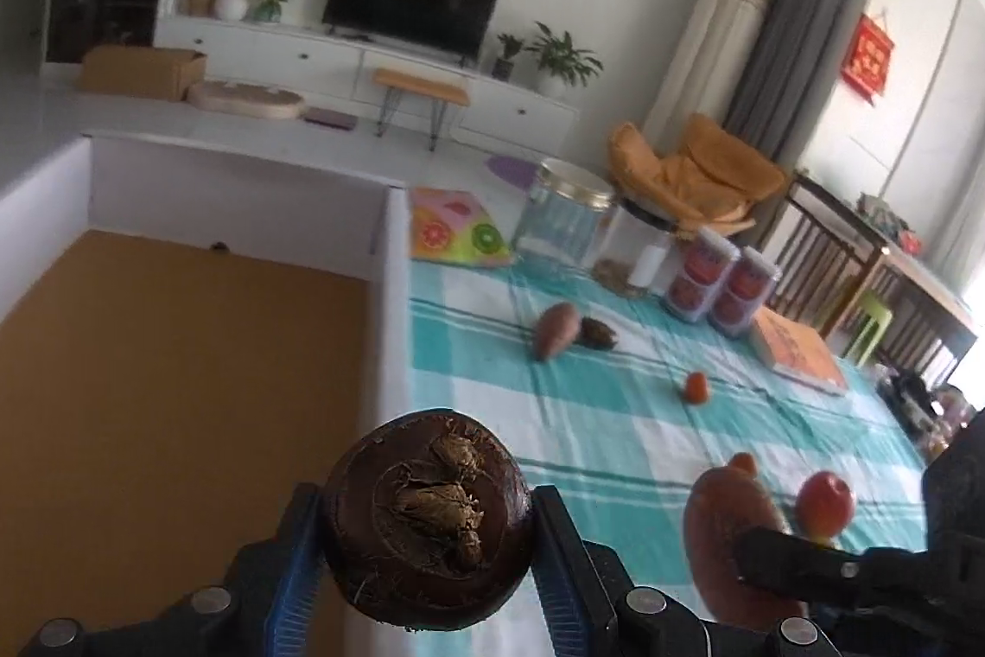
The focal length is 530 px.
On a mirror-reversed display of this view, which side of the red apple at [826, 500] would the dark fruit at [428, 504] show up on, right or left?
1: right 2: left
1

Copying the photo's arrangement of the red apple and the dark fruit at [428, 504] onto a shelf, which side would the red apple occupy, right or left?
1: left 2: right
2

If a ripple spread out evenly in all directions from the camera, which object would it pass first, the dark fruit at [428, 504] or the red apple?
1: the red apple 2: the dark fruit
2

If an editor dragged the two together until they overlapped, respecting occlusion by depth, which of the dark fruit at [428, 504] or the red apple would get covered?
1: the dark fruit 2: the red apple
2

